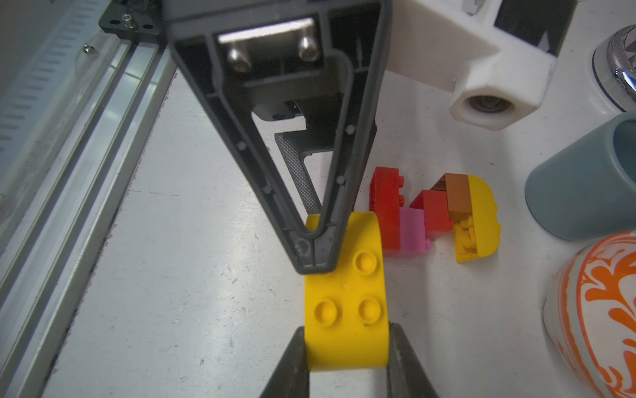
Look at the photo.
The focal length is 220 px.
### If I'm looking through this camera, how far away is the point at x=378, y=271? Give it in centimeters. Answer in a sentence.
The picture puts the point at x=378, y=271 at a depth of 9.2 centimeters.

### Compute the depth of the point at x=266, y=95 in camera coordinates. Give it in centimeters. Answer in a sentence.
From the viewpoint of this photo, the point at x=266, y=95 is 7.7 centimeters away.

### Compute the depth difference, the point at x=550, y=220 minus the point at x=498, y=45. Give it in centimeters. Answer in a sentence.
The camera's distance to the point at x=550, y=220 is greater than its distance to the point at x=498, y=45 by 11.8 centimeters.

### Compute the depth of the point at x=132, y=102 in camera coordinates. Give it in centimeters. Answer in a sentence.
The point at x=132, y=102 is at a depth of 22.6 centimeters.

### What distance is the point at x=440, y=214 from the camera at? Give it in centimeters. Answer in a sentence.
Relative to the camera, the point at x=440, y=214 sits at a depth of 17.7 centimeters.

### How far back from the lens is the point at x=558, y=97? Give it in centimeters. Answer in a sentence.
The camera's distance to the point at x=558, y=97 comes out to 26.9 centimeters.

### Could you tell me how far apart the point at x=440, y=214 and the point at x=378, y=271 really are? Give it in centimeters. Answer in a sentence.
The point at x=378, y=271 lies at a distance from the point at x=440, y=214 of about 11.1 centimeters.

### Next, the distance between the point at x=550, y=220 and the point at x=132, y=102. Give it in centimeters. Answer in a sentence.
Measured in 3D, the distance from the point at x=550, y=220 to the point at x=132, y=102 is 41.2 centimeters.

